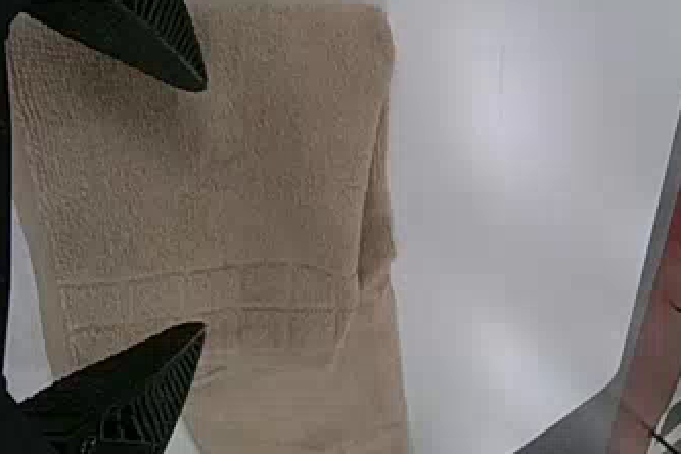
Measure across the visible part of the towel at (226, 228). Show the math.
Actual span ≈ 18.5 cm
Opposite edges: (27, 235), (389, 223)
Apparent span = √((389 − 27)² + (235 − 223)²) = 362 px
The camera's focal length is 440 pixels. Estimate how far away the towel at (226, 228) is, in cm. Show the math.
Depth = focal length × actual span / apparent span = 440 × 18.5 / 362 = 22.5 cm
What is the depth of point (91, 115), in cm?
18.6
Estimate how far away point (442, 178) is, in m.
0.314
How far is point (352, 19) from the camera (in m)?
0.211
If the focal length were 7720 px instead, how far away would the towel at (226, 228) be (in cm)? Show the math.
Depth = focal length × actual span / apparent span = 7720 × 18.5 / 362 = 394.5 cm
